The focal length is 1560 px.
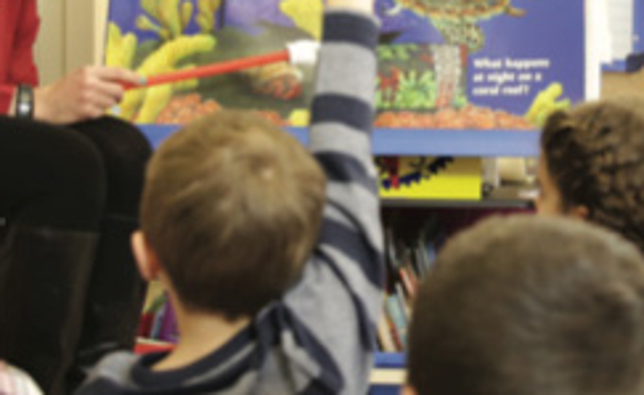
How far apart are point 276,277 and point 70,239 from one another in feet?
2.68

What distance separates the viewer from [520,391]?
0.96 metres

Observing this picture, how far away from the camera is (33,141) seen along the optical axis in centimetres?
211

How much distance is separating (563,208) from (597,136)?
90 mm

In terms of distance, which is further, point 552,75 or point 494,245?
point 552,75

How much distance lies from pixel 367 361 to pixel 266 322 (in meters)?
0.12

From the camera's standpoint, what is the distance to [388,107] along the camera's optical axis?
2.43 metres

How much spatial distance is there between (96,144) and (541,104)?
27.0 inches

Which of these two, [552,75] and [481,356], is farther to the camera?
[552,75]

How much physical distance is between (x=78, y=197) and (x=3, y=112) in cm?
23

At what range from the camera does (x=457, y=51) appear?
2.42 metres

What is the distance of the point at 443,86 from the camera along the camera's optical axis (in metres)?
2.42

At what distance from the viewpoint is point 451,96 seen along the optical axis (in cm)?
242

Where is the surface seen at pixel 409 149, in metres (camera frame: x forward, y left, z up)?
(2.40, -0.13, 0.07)

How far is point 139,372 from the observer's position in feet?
4.35

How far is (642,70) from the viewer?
136 inches

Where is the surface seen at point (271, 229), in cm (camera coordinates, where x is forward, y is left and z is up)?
(133, 4, -3)

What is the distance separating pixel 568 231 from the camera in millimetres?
1023

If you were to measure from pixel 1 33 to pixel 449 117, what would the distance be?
0.70m

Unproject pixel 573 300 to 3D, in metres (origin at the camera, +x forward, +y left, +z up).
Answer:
(0.98, -0.16, -0.06)
